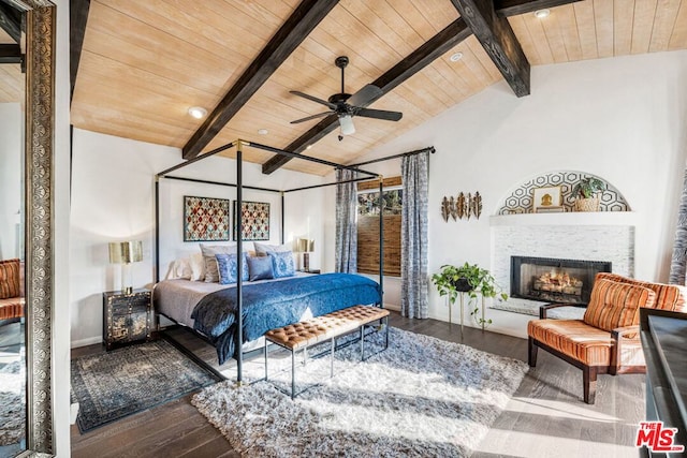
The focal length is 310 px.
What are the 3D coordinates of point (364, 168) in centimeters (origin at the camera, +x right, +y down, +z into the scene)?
(39, -112, 587)

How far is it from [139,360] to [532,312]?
15.1 ft

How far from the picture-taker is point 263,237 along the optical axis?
552 cm

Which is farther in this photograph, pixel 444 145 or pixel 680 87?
pixel 444 145

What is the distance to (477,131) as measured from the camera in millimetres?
4422

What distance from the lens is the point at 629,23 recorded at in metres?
2.94

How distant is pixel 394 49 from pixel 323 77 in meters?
0.81

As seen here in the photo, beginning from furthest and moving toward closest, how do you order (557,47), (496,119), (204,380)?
1. (496,119)
2. (557,47)
3. (204,380)

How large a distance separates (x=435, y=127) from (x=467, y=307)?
107 inches

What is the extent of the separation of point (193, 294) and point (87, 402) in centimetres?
120

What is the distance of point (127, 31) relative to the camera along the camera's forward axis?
2488 millimetres

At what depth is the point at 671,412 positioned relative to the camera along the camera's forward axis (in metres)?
0.65

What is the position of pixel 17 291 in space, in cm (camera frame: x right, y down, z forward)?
(-128, 24, 124)

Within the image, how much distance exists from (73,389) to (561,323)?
437 centimetres

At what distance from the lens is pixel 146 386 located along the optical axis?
2.71 m

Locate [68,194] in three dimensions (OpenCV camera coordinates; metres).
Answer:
(-1.21, -0.15, 1.38)

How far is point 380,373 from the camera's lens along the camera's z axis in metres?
2.94

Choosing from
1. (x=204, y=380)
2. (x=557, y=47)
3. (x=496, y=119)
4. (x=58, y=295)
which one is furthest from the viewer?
(x=496, y=119)

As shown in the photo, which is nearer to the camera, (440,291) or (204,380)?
(204,380)

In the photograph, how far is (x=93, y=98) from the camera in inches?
125

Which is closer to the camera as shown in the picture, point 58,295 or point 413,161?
point 58,295

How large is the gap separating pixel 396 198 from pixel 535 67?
8.51 ft

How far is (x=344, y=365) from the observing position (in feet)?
10.3
